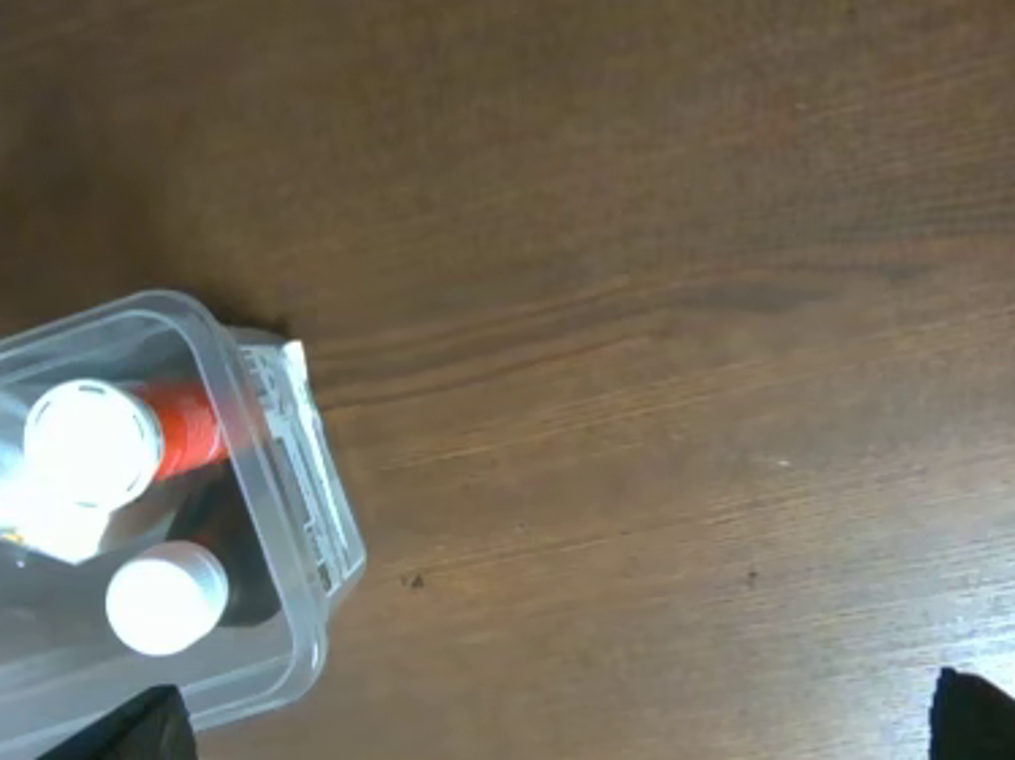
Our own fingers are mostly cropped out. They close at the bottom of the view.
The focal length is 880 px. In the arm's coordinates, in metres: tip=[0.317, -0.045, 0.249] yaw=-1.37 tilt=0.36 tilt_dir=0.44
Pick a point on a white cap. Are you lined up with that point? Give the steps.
White cap: at (169, 582)
Spot straight below the gripper: (586, 450)
Error right in the picture ≈ -0.117 m
Error up in the picture ≈ -0.027 m
Picture right, in the arm's axes = (cos(yaw), sin(yaw)) = (cos(-1.37), sin(-1.37)) = (0.199, -0.980)
Picture up, in the arm's axes = (-sin(yaw), cos(yaw)) = (0.980, 0.199)
Move = error right · picture right + error up · picture up = -0.117 · (0.199, -0.980) + (-0.027) · (0.980, 0.199) = (-0.050, 0.109) m
Target = tip + move = (0.317, -0.045) + (-0.050, 0.109) = (0.267, 0.064) m
Distance to move = √((-0.050)² + 0.109²) = 0.120 m
Lined up (within 0.02 m)? 0.120 ≥ 0.02, so no
